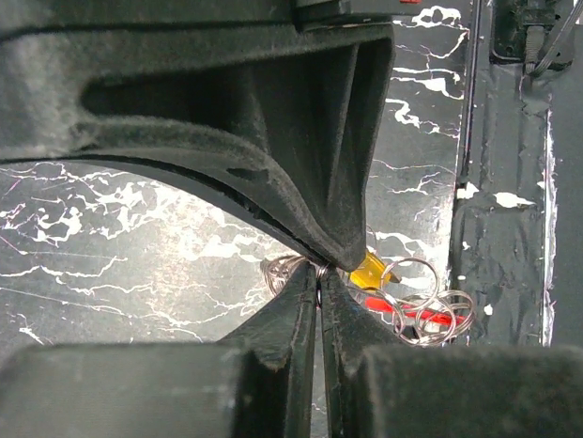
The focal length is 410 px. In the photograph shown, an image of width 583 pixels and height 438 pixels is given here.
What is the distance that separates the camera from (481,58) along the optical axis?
353mm

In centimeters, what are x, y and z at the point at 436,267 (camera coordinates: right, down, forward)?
(11.1, 3.7, 30.3)

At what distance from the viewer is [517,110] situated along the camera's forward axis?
0.334 m

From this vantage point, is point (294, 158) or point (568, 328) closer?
point (294, 158)

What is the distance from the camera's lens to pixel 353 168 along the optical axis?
13.2 centimetres

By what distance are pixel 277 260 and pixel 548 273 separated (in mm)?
205

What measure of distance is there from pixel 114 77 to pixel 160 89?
14mm

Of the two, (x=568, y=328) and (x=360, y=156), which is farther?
(x=568, y=328)

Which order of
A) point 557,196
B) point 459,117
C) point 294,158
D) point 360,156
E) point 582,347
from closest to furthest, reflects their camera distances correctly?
point 294,158 → point 360,156 → point 582,347 → point 557,196 → point 459,117

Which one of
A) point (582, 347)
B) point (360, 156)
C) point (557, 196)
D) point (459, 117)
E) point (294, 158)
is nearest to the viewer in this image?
point (294, 158)

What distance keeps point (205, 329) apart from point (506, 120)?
30.2 centimetres

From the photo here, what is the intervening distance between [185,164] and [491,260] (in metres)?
0.288

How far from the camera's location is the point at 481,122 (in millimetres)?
336

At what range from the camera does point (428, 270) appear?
0.303 metres

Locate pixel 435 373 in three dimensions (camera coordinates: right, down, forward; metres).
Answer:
(0.011, 0.012, 0.031)

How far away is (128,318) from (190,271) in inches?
2.36

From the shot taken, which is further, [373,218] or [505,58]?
[505,58]

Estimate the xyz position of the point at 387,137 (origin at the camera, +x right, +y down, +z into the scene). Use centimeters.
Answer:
(8.3, -7.0, 34.3)

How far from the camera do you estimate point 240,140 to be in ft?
0.232

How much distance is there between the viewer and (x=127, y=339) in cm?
32.5

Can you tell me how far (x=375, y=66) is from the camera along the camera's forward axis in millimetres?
115

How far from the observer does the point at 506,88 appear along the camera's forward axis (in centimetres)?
34.1

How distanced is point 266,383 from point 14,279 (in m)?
0.390
